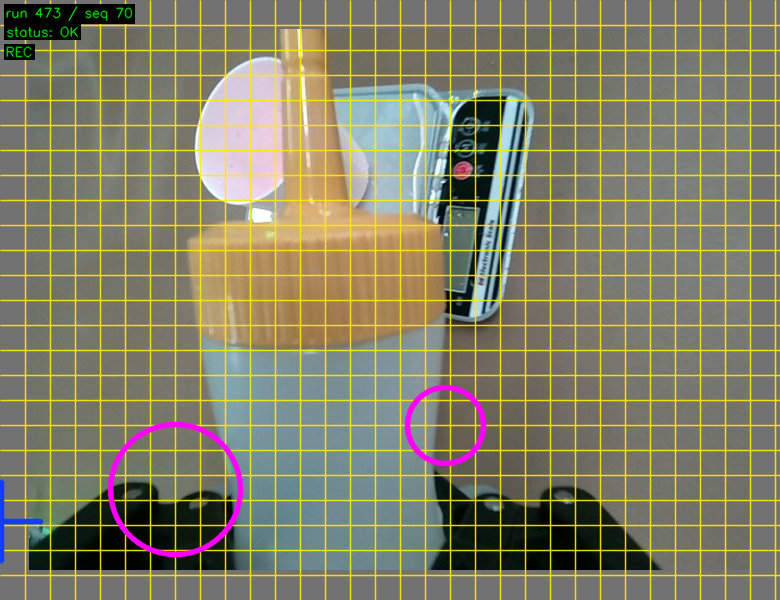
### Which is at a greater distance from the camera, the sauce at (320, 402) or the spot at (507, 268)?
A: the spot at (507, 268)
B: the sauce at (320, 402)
A

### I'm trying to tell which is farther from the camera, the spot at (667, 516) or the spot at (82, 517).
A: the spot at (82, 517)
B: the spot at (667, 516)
B

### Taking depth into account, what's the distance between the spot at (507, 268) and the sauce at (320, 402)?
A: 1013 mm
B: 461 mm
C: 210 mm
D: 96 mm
C

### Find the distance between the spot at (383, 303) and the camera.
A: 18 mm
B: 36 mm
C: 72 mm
C

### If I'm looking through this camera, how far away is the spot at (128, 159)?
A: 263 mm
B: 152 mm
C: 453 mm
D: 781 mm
C

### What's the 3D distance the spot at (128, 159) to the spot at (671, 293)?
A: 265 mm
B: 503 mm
B

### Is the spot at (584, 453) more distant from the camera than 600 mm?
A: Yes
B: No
B

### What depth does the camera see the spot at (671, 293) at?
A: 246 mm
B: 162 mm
A

